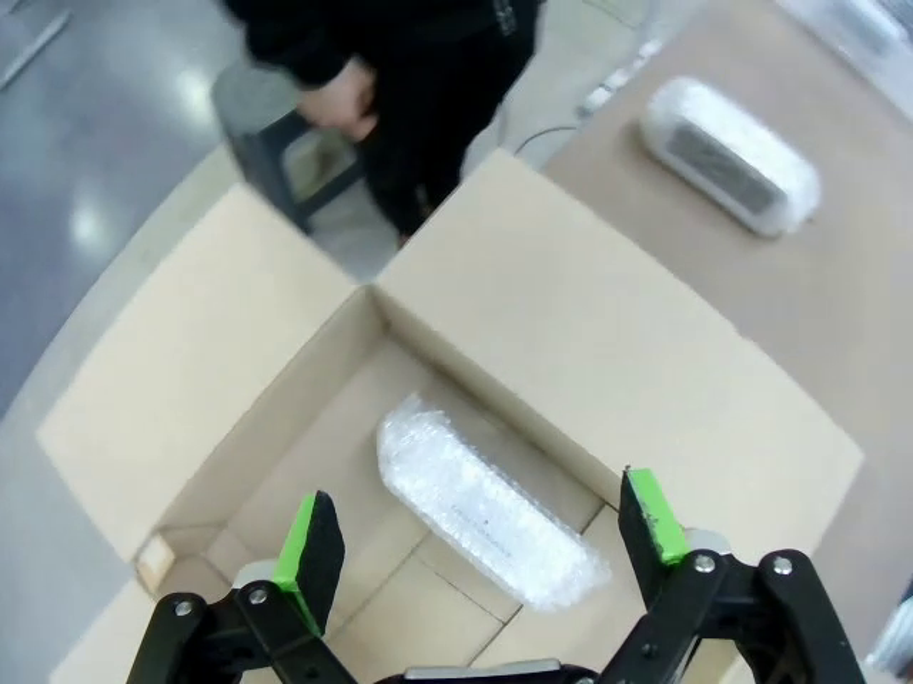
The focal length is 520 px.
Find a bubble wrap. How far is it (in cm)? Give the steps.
Location: (537, 559)
Edge pixels: (453, 546), (512, 482)
Span in the image = √((512 − 453)² + (546 − 482)²) = 87 px
True span ≈ 5.4 cm
Distance = focal length × true span / span in the image = 520 × 5.4 / 87 = 32.3 cm
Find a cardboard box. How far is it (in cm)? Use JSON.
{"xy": [236, 392], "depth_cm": 29.5}
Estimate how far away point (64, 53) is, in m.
1.65
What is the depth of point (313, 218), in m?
1.42
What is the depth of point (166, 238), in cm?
140.9
